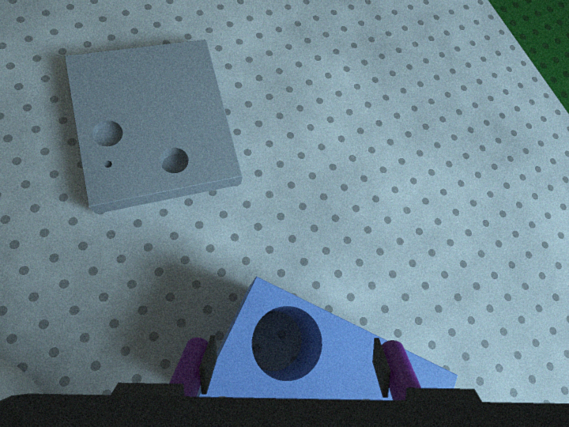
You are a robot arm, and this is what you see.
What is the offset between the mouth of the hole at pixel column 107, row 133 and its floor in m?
0.007 meters
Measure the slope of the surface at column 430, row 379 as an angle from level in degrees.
0°
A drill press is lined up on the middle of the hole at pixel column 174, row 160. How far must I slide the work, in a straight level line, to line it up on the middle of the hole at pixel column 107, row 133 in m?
0.048 meters
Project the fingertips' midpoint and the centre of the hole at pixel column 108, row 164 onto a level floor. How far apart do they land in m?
0.152 meters
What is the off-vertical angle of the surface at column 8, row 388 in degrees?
6°
